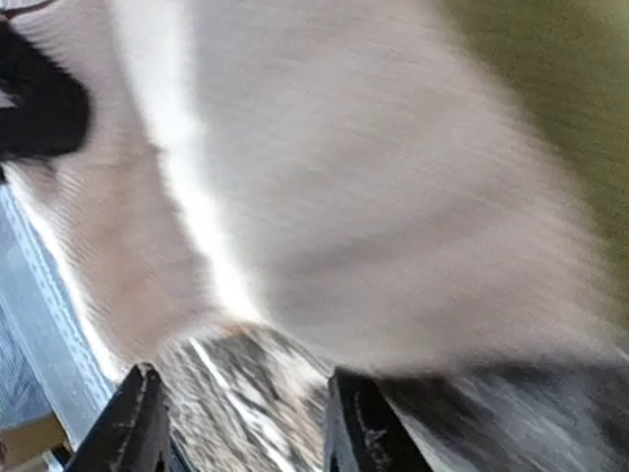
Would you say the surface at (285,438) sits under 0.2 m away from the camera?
yes
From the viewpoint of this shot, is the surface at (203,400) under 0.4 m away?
yes
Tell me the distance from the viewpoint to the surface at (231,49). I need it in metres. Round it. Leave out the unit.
0.08
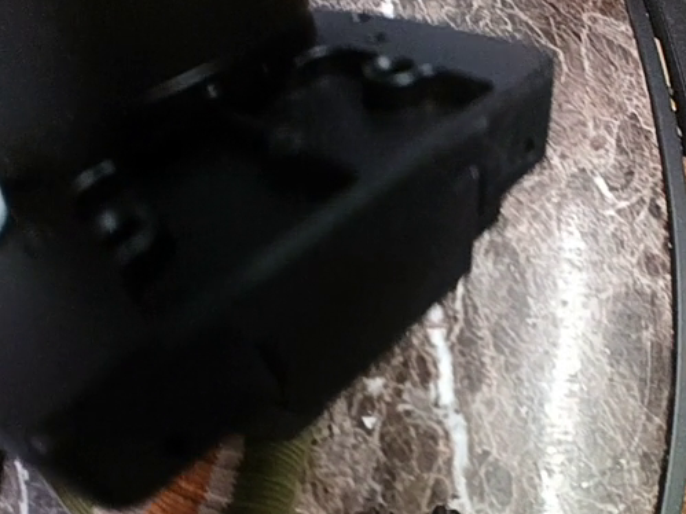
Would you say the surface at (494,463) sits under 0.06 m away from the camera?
no
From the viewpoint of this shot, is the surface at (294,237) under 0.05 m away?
yes
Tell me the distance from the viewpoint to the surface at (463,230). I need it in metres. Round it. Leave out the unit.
0.05
